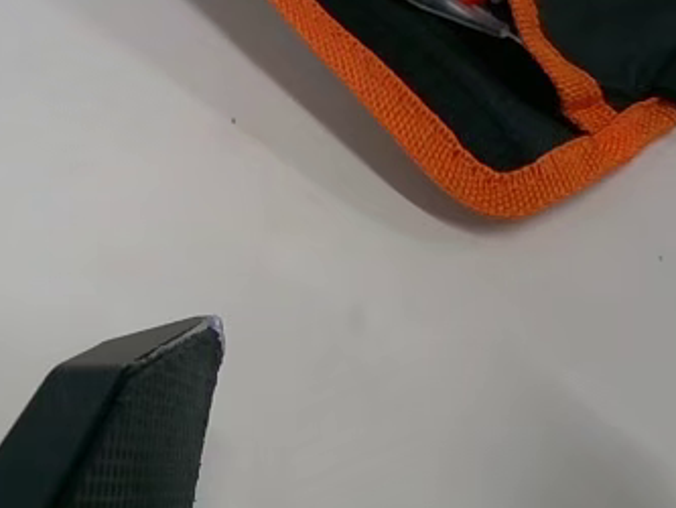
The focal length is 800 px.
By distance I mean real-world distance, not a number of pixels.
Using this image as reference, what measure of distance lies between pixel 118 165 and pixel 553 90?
8.9 centimetres

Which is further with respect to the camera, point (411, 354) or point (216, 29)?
point (216, 29)

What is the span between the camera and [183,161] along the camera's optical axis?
6.26 inches

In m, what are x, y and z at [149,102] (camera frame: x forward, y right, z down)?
(0.168, -0.038, -0.031)

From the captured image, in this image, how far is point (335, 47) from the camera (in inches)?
6.35

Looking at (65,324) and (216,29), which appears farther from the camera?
(216,29)

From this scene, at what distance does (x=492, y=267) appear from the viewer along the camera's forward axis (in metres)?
0.144

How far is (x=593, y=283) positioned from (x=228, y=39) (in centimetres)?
9.6

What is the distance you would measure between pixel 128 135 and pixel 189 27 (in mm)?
34

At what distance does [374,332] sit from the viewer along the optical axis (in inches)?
5.35

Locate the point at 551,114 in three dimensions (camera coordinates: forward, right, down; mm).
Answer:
(162, 44, -29)

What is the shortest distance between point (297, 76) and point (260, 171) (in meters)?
0.029

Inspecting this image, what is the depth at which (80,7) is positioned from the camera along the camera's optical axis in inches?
7.31

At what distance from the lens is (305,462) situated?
0.122 meters

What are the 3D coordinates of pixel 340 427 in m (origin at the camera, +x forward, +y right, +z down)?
(0.126, 0.000, 0.027)

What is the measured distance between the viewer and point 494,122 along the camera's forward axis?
156 mm

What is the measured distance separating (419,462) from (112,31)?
11.7 cm

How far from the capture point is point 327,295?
0.461 ft

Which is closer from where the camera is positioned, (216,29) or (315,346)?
(315,346)

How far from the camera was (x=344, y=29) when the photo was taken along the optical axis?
0.539 feet

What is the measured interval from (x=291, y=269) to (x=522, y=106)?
5.9cm
